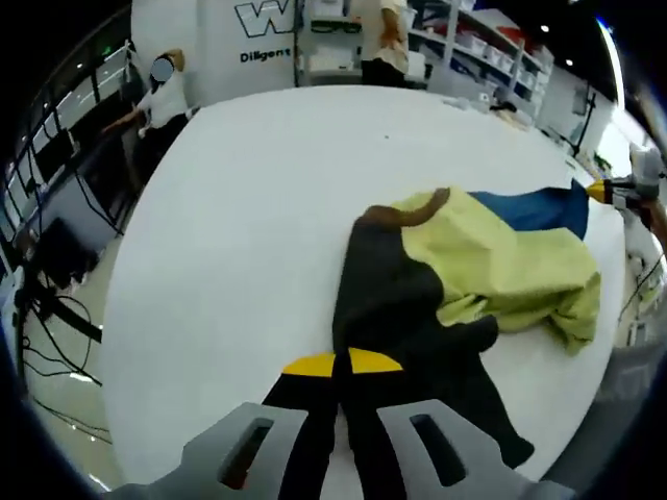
The table at column 240, row 208 and the garment at column 474, row 260 are 26.4 cm apart.
Measured from the camera, the table at column 240, row 208 sits behind the garment at column 474, row 260 by 7.6 cm.
The vector from the surface at column 188, row 173 to the surface at column 249, row 325 has a length of 31.0 cm.
The distance from the camera to the surface at column 446, row 278 is 17.6 cm.
Along the camera's viewing axis, the surface at column 309, row 168 is 30.7 cm out.
The range from the camera to the surface at column 461, row 307 is 15.2 cm.
Along the camera's viewing axis, the surface at column 446, row 83 is 154.7 cm out.
